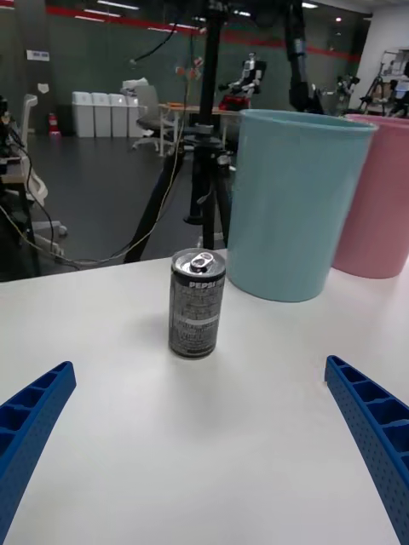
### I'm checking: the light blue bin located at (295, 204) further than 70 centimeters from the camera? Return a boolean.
False

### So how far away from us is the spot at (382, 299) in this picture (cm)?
Seen from the camera, the spot at (382, 299) lies at a depth of 47.6 centimeters.

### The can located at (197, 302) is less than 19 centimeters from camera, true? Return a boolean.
False

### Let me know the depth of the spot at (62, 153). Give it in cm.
The depth of the spot at (62, 153) is 481.1 centimeters.

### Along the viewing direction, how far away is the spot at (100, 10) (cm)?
The spot at (100, 10) is at a depth of 557.2 centimeters.

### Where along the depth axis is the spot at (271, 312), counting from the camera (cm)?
The z-distance from the camera to the spot at (271, 312) is 42.7 centimeters.

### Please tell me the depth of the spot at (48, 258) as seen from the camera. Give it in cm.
The depth at the spot at (48, 258) is 212.9 centimeters.

